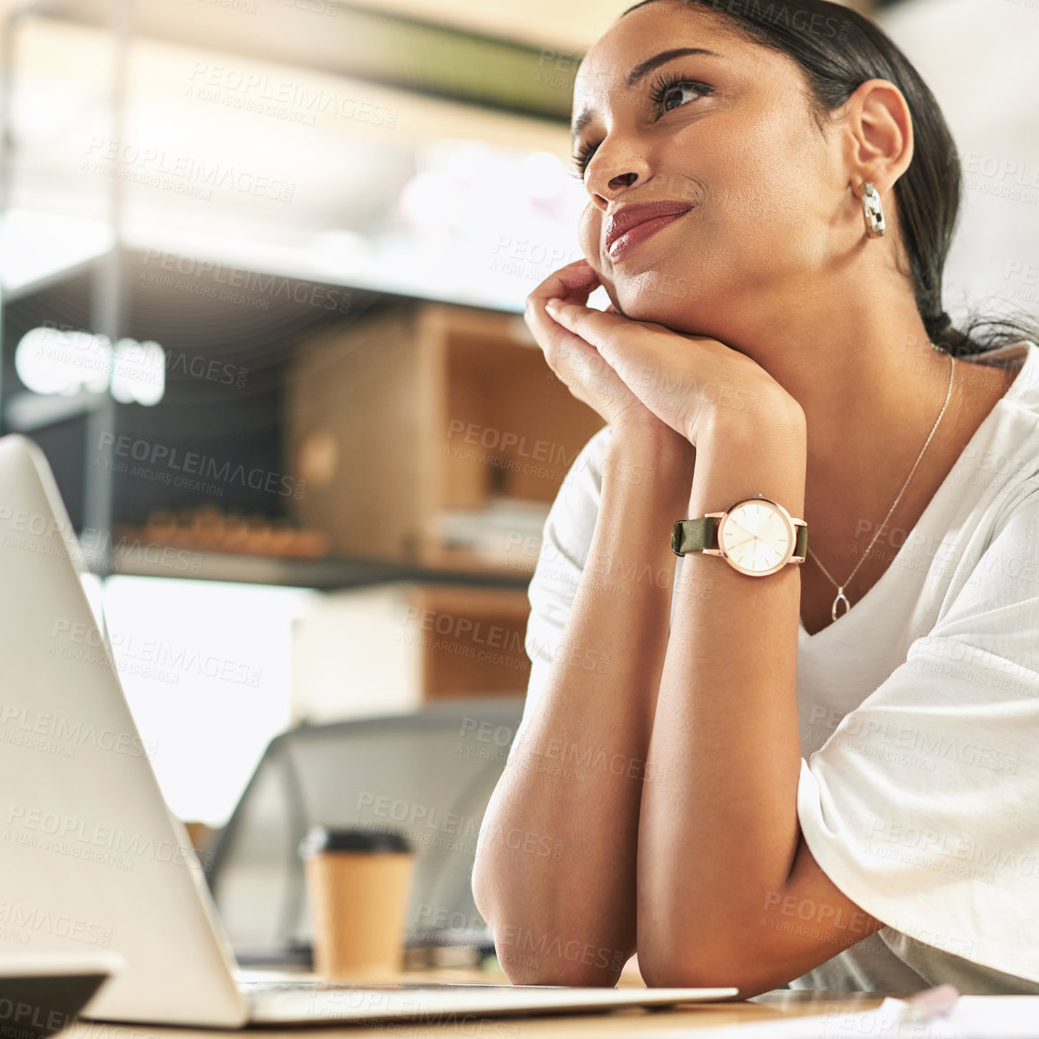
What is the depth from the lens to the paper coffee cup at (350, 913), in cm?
141.3
